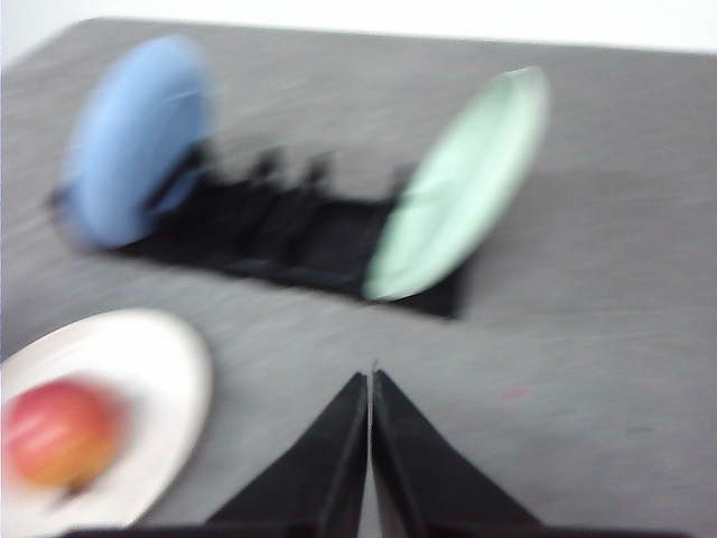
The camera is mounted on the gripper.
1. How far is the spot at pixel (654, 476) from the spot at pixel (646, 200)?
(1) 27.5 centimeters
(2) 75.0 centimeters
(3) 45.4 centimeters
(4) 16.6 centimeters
(1) 27.5 centimeters
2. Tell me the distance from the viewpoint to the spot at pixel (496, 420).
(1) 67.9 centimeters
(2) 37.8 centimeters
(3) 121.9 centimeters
(2) 37.8 centimeters
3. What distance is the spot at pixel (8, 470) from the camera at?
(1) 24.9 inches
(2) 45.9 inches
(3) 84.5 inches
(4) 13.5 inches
(4) 13.5 inches
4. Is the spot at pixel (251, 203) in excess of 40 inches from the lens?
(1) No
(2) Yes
(1) No
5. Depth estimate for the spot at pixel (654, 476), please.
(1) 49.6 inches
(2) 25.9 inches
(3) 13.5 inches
(3) 13.5 inches
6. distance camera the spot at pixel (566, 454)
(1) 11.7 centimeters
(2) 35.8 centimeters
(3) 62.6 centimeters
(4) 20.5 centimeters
(2) 35.8 centimeters
